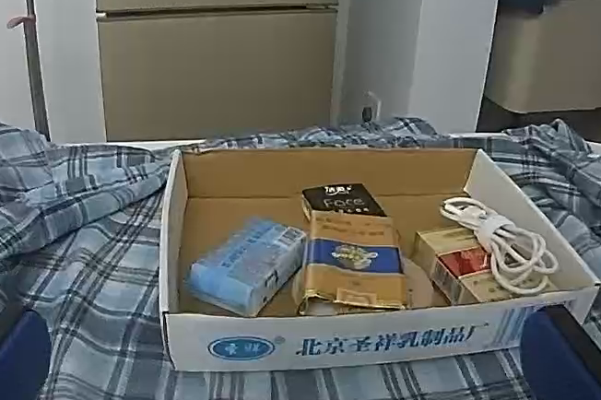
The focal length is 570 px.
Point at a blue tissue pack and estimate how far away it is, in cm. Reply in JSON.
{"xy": [244, 267], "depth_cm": 31.2}
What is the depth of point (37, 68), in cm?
127.8
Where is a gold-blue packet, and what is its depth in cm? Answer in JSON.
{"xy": [348, 261], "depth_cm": 30.0}
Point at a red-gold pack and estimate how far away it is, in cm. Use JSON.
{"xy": [459, 275], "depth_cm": 31.7}
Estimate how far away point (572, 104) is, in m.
1.640
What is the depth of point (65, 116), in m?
1.670
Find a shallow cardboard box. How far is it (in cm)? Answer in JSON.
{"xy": [504, 194], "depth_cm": 39.7}
